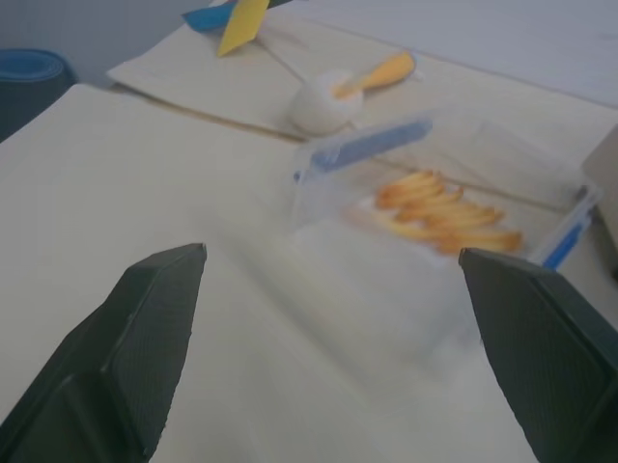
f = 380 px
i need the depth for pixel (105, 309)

Roughly 6 centimeters

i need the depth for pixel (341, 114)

Roughly 31 centimeters

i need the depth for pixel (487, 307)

Roughly 9 centimeters

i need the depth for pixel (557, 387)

Roughly 6 centimeters

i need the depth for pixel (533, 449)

Roughly 7 centimeters

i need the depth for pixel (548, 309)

Roughly 7 centimeters

